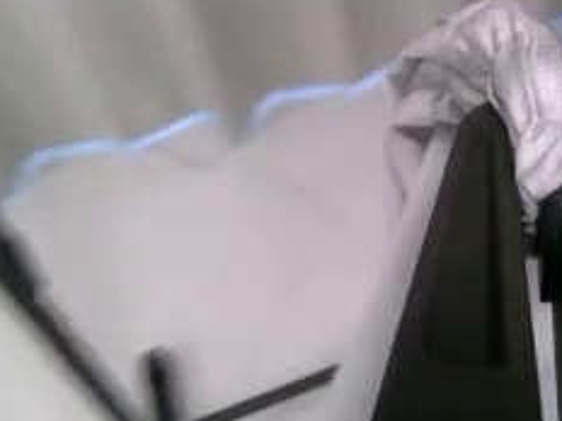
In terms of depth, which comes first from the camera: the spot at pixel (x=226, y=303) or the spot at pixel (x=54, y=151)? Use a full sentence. In the depth comparison of the spot at pixel (x=226, y=303) and the spot at pixel (x=54, y=151), the closer one is the spot at pixel (x=226, y=303).
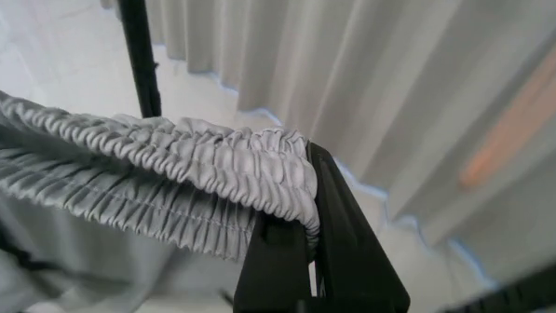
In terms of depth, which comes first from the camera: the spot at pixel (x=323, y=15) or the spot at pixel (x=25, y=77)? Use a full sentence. In the depth comparison of the spot at pixel (x=323, y=15) and the spot at pixel (x=25, y=77), the closer one is the spot at pixel (x=323, y=15).
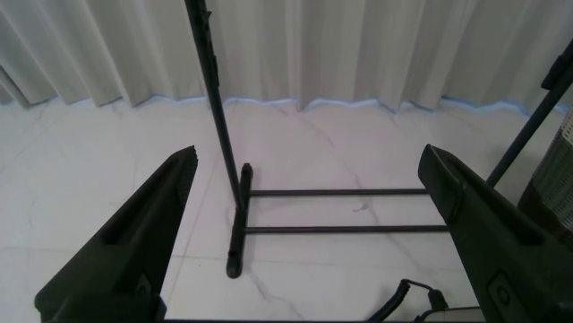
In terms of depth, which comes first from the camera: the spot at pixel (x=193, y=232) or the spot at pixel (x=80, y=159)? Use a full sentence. In the depth comparison of the spot at pixel (x=193, y=232) and the spot at pixel (x=80, y=159), the closer one is the spot at pixel (x=193, y=232).
